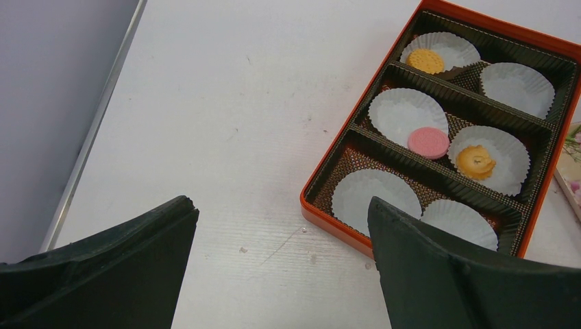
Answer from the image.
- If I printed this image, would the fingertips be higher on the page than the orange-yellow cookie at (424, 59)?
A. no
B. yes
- A
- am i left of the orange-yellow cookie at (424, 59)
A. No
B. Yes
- B
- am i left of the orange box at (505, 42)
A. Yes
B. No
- A
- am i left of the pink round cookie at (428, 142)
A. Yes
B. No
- A
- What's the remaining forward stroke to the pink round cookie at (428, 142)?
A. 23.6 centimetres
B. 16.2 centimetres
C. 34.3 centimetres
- B
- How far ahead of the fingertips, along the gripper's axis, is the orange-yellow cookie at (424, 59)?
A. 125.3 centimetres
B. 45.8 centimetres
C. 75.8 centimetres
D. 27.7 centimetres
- D
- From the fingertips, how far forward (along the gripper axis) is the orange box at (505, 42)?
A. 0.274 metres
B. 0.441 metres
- A
